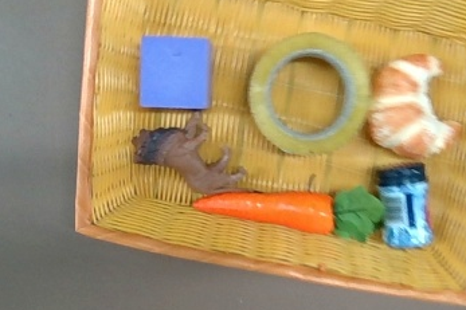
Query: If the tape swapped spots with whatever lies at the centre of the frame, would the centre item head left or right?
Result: right
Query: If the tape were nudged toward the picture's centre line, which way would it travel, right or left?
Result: left
